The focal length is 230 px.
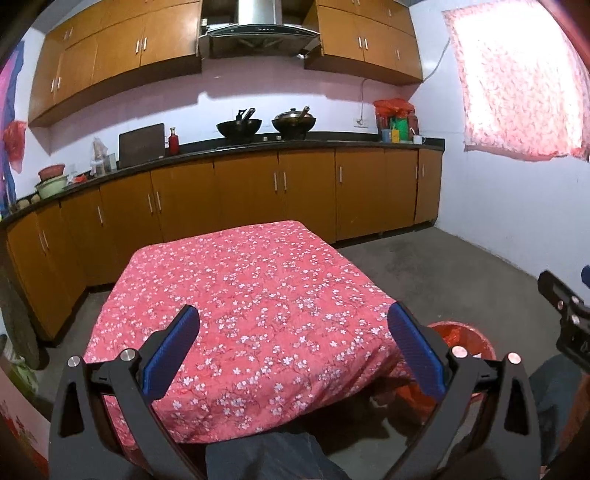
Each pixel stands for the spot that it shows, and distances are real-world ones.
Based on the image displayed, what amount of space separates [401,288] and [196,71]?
208.6 cm

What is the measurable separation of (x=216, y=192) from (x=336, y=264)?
969 mm

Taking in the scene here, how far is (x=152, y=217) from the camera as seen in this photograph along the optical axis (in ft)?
3.712

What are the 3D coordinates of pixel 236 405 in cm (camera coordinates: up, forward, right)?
(-19.4, 20.9, -6.7)

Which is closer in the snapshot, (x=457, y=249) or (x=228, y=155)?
(x=228, y=155)

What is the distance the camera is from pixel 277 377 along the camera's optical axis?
234 millimetres

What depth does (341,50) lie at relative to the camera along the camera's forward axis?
125.6 cm

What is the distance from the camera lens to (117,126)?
124.7cm

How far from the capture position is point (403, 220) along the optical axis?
1739 mm

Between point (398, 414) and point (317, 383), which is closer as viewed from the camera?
point (317, 383)

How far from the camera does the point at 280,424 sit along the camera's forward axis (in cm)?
21.5

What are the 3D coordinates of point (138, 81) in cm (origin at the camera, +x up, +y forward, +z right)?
(119.8, 108.9, -117.5)

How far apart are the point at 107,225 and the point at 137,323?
116.8 cm

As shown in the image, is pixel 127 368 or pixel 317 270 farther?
pixel 317 270

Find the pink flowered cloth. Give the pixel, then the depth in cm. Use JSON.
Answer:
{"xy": [243, 295], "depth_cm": 38.9}

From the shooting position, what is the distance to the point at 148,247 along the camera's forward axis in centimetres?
58.5

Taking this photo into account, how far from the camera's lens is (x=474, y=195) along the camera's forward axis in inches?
55.79

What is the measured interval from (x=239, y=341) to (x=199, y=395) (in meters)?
0.100
